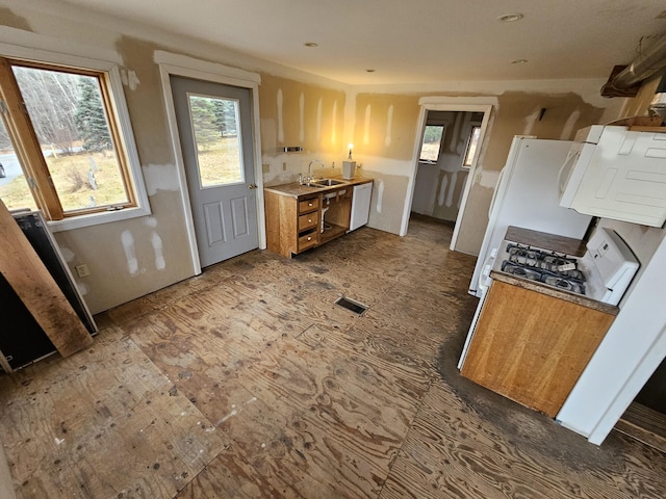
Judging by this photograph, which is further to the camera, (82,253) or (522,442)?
(82,253)

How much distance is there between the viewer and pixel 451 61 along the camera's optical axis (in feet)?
8.51

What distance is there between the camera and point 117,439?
4.83 ft

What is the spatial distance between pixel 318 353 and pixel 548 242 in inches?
85.6

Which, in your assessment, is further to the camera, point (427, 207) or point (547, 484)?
point (427, 207)

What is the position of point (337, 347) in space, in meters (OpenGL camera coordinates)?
(0.04, -0.81, -2.17)

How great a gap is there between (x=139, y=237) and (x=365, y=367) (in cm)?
240

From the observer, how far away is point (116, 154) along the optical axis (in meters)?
2.26

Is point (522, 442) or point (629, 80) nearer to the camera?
point (522, 442)

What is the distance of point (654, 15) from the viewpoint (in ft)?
4.68

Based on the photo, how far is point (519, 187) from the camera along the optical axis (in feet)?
8.02

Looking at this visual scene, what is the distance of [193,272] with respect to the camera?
10.0 ft

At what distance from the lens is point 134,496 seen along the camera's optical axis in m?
1.25

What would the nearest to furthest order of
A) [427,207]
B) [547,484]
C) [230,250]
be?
[547,484] < [230,250] < [427,207]

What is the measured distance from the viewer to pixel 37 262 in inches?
71.1

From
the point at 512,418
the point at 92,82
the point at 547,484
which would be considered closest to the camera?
the point at 547,484

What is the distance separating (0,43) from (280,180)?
2.51m

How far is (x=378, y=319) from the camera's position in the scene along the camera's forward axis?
2527 millimetres

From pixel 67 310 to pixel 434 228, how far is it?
5.19m

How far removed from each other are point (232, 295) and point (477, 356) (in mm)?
2279

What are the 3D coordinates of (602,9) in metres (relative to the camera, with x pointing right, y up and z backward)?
(1.45, 1.29, -1.41)

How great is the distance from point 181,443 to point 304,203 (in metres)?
2.59

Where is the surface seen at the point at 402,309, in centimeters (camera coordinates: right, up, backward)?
(71, -61, -270)
